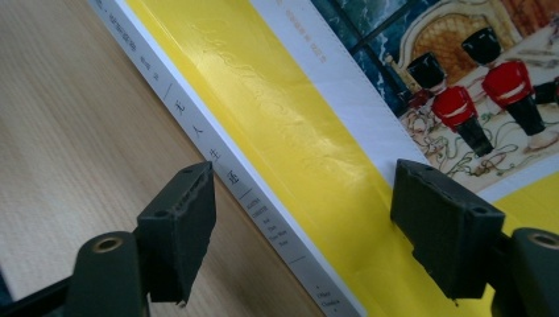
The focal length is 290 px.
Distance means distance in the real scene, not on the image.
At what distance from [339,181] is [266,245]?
53 millimetres

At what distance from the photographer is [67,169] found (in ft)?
0.433

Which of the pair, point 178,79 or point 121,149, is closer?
point 178,79

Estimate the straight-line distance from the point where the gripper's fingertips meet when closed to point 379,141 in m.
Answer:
0.034

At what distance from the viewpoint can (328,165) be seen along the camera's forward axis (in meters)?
0.101

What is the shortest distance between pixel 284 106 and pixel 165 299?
6.9 cm

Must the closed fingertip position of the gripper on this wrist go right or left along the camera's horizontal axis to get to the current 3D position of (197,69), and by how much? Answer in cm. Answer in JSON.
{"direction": "left", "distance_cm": 3.6}

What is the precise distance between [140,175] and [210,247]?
49 millimetres

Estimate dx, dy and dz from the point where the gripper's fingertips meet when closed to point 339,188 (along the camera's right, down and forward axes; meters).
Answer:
(0.012, 0.004, -0.013)

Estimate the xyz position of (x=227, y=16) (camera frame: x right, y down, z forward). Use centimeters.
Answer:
(-1.9, -5.2, 10.6)

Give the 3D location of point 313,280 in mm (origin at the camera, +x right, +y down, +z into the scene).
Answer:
(10, 37, 86)

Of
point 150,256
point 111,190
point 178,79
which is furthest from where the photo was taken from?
point 111,190

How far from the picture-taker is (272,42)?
0.111 m

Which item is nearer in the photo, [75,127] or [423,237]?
[423,237]

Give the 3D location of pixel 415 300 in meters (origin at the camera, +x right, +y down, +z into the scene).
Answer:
(0.046, 0.047, 0.095)

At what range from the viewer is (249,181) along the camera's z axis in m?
0.085

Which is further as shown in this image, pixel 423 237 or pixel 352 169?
pixel 352 169

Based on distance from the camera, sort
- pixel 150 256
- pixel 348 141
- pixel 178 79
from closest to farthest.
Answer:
pixel 150 256, pixel 178 79, pixel 348 141

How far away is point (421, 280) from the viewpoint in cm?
9.8

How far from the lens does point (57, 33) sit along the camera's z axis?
6.79 inches

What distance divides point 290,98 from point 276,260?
73 millimetres

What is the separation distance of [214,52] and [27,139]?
108mm

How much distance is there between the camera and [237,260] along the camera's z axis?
126 mm

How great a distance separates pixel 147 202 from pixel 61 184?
0.038m

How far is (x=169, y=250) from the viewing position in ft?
0.206

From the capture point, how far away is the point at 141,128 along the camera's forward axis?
0.151 meters

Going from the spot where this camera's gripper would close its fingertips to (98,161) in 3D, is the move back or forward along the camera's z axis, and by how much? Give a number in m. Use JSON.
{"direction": "forward", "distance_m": 0.024}
